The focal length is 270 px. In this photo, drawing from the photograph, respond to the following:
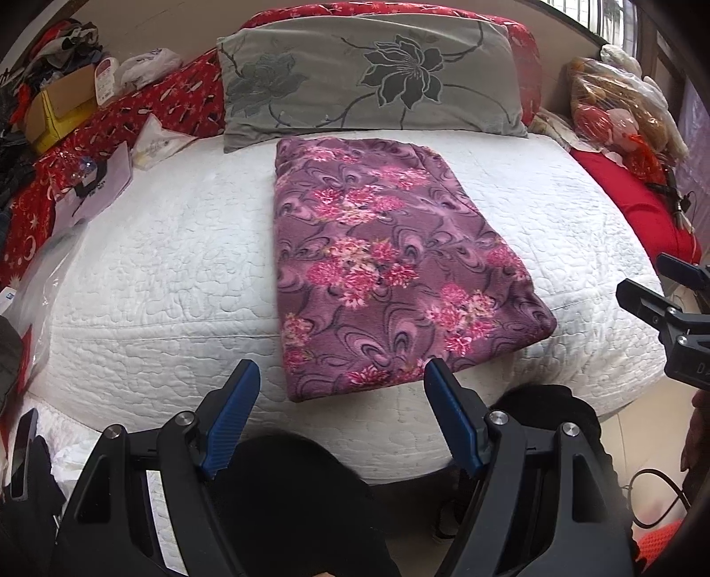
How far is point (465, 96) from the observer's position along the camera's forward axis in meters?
0.403

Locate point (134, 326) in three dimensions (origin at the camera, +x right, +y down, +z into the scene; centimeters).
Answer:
(-22.1, 3.7, 22.4)

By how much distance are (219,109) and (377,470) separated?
750mm

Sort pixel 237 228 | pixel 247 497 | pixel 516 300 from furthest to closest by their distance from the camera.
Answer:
1. pixel 237 228
2. pixel 516 300
3. pixel 247 497

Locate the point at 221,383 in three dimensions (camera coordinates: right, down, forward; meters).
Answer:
(-0.108, 0.080, 0.212)

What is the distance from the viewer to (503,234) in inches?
10.87

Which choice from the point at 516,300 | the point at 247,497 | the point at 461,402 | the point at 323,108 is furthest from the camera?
the point at 323,108

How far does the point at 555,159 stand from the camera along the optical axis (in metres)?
0.409

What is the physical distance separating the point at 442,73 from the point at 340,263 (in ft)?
1.585

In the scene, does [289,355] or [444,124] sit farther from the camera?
[444,124]

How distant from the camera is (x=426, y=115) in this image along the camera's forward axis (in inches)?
16.81

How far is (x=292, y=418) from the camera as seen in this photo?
21.5 centimetres

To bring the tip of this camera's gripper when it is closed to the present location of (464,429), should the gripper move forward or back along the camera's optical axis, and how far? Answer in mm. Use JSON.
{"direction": "back", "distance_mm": 60}

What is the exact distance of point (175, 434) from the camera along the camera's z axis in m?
0.060

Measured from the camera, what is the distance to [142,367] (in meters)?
0.211

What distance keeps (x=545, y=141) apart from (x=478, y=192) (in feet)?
1.399

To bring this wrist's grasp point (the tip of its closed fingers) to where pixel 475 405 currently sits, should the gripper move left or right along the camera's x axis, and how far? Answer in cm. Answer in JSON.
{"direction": "right", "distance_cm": 4.4}

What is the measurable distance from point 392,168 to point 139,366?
0.349m

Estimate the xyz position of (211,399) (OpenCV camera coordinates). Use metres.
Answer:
(-0.046, 0.038, 0.082)

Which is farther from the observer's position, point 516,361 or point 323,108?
point 323,108

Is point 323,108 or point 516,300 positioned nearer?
point 516,300

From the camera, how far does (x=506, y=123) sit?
0.437m

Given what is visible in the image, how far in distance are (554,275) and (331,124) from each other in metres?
0.421

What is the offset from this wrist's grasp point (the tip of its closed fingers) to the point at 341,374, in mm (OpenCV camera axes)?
(-2, 17, 36)

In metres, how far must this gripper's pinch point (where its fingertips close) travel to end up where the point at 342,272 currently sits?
0.081

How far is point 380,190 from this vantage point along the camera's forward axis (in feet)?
0.799

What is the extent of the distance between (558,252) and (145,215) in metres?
0.576
